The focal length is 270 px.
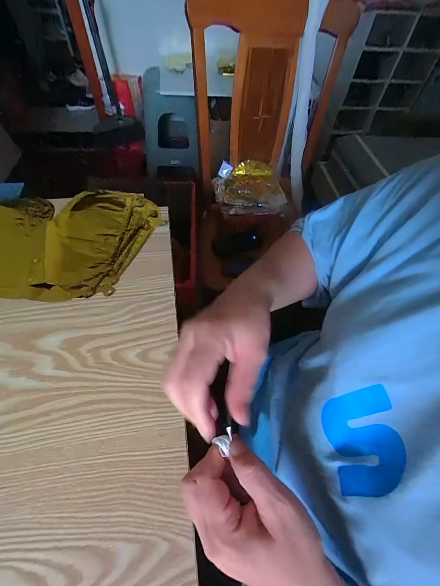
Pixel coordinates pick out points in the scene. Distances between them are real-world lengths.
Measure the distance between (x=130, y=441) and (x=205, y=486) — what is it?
0.381 feet

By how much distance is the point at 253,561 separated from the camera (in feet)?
0.560

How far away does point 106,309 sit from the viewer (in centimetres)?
35.8

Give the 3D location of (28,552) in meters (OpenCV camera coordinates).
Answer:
(-0.163, 0.222, 0.227)

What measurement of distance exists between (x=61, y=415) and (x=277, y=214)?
831mm

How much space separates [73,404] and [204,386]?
0.192 m

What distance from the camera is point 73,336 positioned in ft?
1.095

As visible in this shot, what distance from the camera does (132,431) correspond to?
0.915 ft

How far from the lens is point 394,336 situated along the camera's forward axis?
206 mm

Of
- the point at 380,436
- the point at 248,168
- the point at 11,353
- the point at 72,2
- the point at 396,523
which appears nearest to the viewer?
the point at 396,523

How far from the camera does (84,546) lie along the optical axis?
230 millimetres

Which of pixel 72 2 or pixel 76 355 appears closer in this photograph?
pixel 76 355

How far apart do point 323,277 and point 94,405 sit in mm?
312

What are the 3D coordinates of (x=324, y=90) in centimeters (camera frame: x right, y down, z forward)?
(38.0, -73.9, 96.9)

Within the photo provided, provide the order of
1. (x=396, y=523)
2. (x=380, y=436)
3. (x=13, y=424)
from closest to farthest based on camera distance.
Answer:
1. (x=396, y=523)
2. (x=380, y=436)
3. (x=13, y=424)

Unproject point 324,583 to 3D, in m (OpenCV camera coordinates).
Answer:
(0.069, 0.192, 0.175)

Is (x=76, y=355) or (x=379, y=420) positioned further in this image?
(x=76, y=355)

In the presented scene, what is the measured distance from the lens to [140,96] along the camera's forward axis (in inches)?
67.27

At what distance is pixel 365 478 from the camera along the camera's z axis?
0.655 ft

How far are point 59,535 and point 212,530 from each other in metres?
0.156

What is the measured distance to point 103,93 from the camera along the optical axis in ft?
5.300

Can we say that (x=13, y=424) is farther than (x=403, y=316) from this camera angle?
Yes

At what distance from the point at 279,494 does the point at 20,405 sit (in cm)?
28.0
